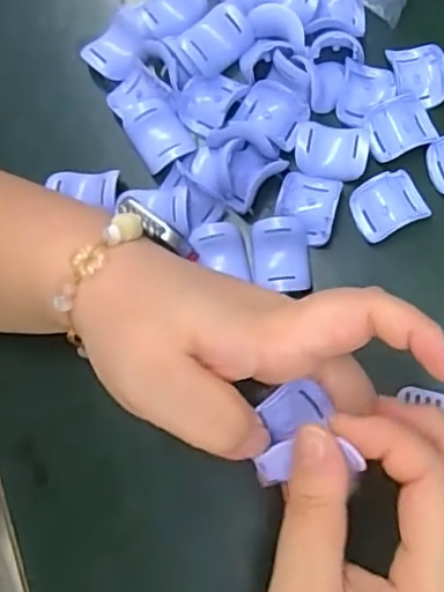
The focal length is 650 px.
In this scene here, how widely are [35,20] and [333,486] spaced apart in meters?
0.319

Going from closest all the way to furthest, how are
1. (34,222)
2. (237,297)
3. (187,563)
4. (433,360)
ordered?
(433,360)
(237,297)
(34,222)
(187,563)

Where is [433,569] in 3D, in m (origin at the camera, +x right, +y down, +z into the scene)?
(0.066, 0.084, 0.206)

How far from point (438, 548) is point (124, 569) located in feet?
0.572

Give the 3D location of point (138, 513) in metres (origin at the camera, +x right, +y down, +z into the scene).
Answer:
(-0.037, 0.102, 0.335)

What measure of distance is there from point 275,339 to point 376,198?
0.138m

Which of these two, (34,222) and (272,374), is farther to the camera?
(34,222)

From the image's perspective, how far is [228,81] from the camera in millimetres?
364

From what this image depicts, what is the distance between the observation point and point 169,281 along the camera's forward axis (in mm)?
256

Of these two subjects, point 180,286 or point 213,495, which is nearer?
point 180,286

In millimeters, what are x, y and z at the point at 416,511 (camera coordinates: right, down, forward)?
(63, 68, 211)

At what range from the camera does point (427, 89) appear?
34.3cm

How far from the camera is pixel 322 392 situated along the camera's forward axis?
9.95 inches

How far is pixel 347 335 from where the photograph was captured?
0.752 ft

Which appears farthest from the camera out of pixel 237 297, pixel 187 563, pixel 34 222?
pixel 187 563

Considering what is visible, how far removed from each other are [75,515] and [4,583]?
0.221 feet

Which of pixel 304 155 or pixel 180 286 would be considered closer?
pixel 180 286

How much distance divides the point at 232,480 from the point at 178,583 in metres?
0.050

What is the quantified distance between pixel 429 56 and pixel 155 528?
286mm

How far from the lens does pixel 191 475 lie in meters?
0.334

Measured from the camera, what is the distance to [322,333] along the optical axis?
22.8cm

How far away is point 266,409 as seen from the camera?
24.9 centimetres

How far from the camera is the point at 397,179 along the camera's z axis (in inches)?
13.07
